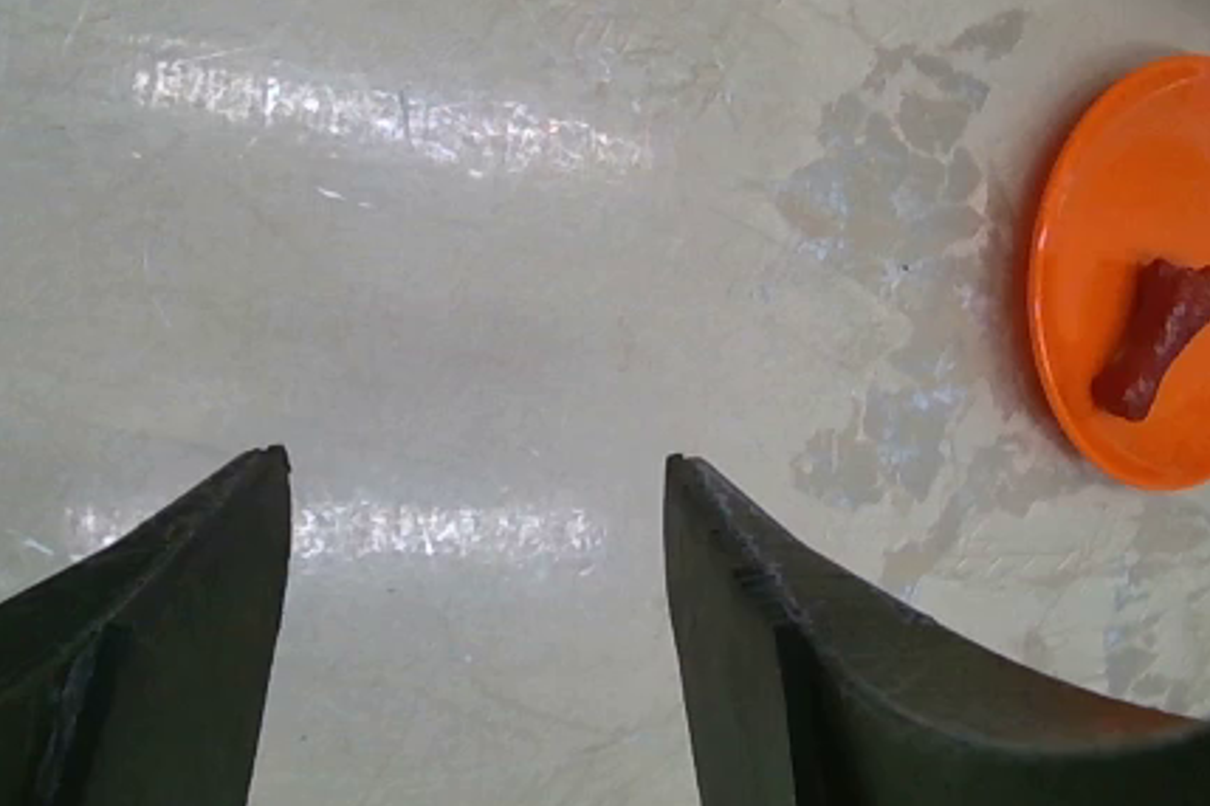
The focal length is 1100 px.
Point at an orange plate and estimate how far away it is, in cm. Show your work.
Position in the image: (1183, 170)
Endpoints: (1142, 487), (1208, 58)
Span in the image = √((1208 - 1142)² + (487 - 58)²) = 434 px
True span ≈ 15.0 cm
Depth = focal length × true span / span in the image = 1100 × 15.0 / 434 = 38.0 cm
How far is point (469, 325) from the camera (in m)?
0.290
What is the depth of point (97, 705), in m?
0.080
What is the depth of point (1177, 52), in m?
0.395
